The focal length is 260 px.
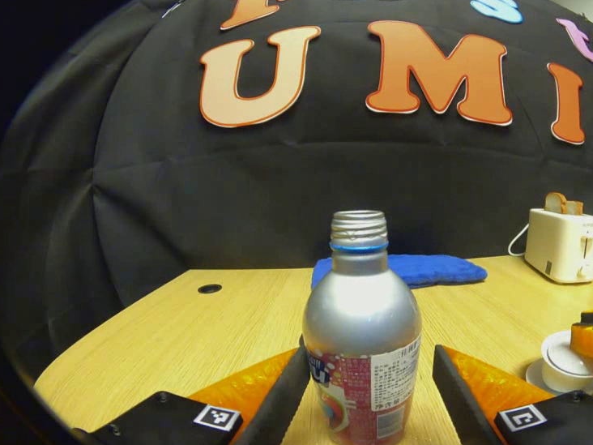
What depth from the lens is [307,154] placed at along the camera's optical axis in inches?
20.70

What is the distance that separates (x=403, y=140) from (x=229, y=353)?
53.0 centimetres

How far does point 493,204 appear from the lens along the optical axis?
0.49 meters

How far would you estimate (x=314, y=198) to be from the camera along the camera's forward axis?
55.1 centimetres

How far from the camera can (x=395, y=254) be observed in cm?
51.2

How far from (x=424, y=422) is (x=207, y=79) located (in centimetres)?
76.9

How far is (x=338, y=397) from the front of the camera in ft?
0.34

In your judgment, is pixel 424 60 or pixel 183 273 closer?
pixel 424 60

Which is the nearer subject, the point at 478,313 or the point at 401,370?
the point at 401,370

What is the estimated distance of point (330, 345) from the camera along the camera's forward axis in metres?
0.10

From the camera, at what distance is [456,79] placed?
420 mm

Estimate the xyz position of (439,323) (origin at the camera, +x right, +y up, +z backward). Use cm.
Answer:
(17.8, -14.8, -27.2)

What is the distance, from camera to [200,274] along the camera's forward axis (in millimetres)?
612

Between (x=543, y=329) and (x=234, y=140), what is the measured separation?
671mm

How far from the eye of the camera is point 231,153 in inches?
21.52

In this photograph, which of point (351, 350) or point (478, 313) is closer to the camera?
point (351, 350)

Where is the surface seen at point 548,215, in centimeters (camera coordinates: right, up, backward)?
(51.7, 3.4, -35.3)

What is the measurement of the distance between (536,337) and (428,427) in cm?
20.1

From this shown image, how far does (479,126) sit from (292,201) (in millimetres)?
474

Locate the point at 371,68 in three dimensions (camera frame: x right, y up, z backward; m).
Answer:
(0.131, 0.383, -0.454)

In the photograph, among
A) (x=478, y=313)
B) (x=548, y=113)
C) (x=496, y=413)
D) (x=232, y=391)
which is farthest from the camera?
(x=548, y=113)

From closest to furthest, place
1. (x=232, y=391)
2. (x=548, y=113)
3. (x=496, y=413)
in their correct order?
(x=496, y=413) → (x=232, y=391) → (x=548, y=113)

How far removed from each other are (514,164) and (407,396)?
64.1 cm
